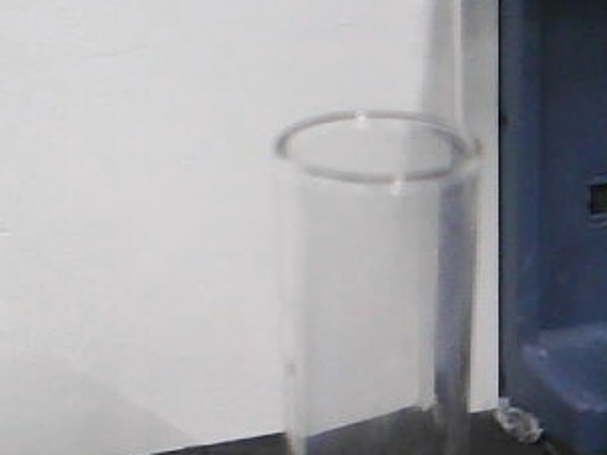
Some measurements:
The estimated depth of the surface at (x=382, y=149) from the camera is 93 mm.
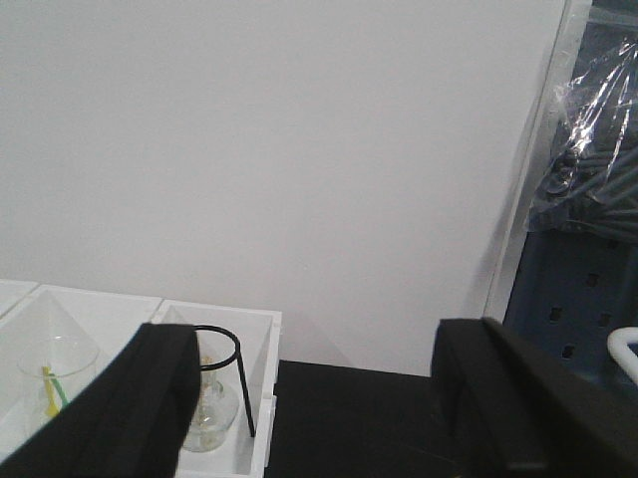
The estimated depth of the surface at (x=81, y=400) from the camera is 84 mm.
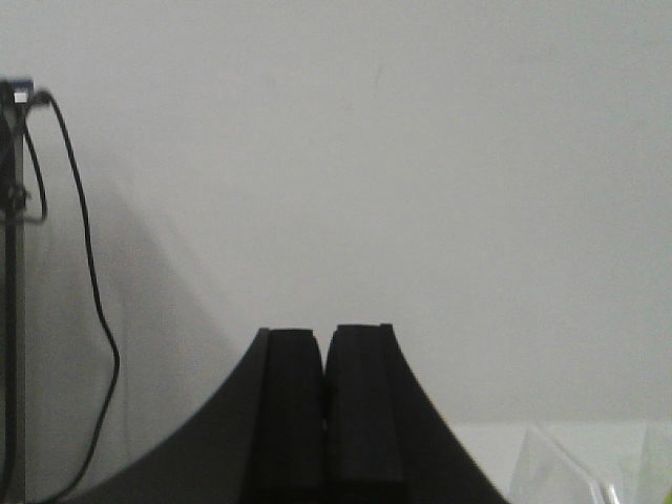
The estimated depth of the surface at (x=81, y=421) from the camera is 822 mm.
